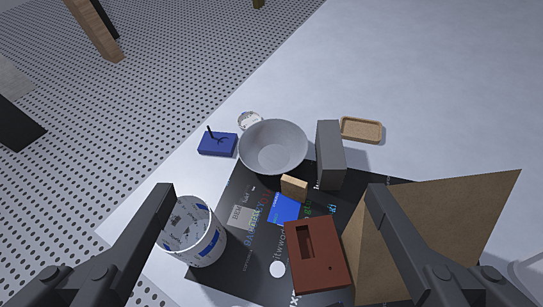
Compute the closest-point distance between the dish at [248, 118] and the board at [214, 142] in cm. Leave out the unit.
2.0
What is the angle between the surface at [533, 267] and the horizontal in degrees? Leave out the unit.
0
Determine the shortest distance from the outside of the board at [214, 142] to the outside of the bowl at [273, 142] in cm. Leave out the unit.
3.2
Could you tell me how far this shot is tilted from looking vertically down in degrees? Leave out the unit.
36
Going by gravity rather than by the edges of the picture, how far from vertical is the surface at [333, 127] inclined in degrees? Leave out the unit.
90
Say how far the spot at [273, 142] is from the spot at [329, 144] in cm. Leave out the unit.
13.9
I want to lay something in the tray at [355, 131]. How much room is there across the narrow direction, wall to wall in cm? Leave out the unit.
5.0
